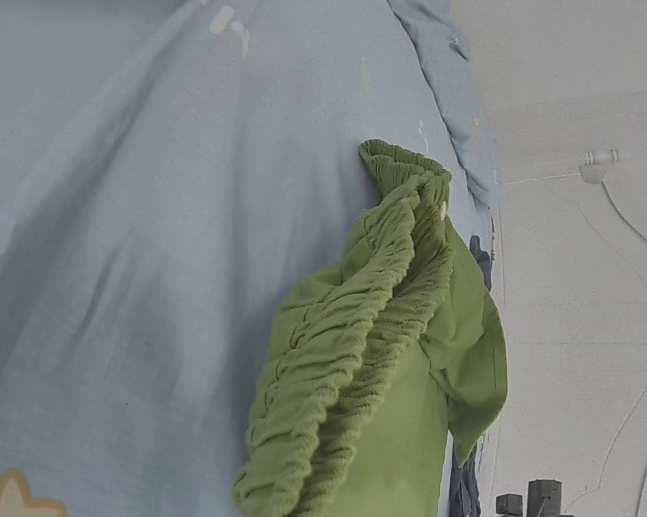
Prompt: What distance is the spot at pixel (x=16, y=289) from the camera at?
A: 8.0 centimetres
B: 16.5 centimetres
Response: A

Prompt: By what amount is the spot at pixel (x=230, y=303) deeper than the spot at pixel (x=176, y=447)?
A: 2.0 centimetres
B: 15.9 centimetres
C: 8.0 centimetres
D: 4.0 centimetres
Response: D

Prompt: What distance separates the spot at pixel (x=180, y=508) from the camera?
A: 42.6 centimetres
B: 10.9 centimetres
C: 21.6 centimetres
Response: B

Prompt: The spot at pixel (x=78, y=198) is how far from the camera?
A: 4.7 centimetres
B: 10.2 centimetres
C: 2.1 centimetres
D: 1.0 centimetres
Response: B

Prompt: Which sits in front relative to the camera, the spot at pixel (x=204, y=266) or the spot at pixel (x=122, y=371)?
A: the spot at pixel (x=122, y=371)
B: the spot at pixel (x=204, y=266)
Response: A

